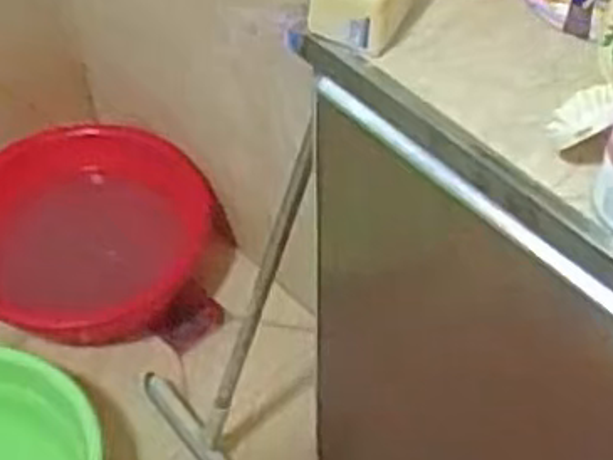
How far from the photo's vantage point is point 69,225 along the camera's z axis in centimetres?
162.6

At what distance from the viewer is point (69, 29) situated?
1.645m

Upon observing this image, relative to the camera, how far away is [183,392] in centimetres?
150.5

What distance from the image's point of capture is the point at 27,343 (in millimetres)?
1554

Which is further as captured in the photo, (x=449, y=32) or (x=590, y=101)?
(x=449, y=32)

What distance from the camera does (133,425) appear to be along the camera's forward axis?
151.8 centimetres

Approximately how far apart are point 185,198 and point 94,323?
0.801 feet

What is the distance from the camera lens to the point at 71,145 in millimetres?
1678

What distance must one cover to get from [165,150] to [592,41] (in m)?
1.005

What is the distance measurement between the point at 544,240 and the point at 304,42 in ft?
0.772

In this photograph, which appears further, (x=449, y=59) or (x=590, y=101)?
(x=449, y=59)

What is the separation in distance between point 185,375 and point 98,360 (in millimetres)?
142

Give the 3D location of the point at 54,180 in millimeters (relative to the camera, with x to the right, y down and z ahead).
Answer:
(-380, -77, 1668)

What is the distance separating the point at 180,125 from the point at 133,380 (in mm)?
394

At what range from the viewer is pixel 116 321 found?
1.579m

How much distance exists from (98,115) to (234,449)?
583mm

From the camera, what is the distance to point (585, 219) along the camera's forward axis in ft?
2.245

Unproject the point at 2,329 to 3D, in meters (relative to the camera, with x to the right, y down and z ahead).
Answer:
(-0.423, 0.140, 1.551)

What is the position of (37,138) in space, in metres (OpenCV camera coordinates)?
(-0.410, -0.142, 1.689)

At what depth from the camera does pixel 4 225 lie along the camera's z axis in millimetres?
1610
